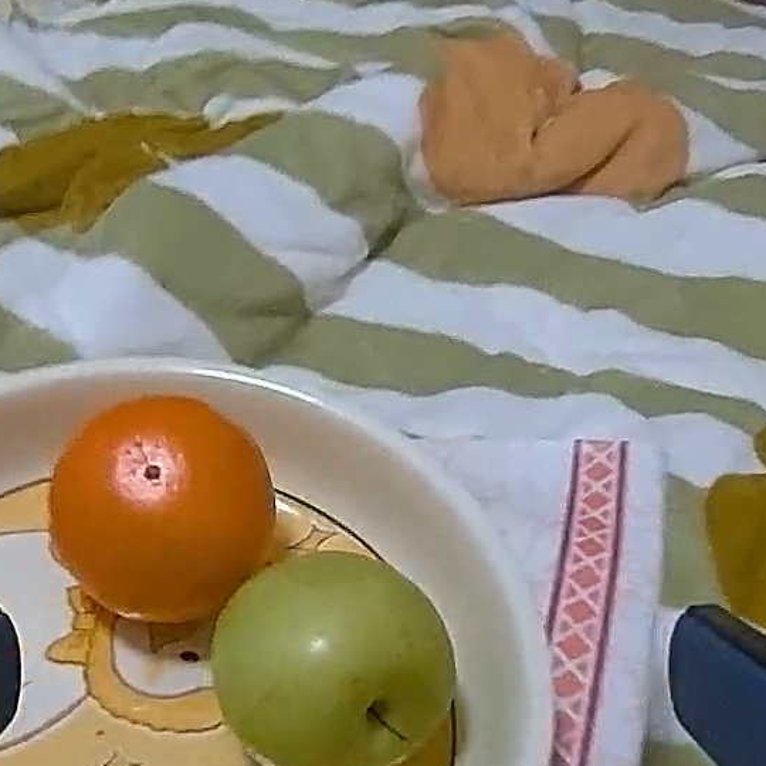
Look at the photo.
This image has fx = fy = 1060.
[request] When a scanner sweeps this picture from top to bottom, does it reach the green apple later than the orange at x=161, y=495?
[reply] Yes.
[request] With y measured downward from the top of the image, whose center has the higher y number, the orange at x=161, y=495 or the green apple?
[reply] The green apple.
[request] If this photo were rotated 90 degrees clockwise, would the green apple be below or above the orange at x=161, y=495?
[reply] Below.
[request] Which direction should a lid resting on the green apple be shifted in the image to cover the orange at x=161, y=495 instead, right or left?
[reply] Left.
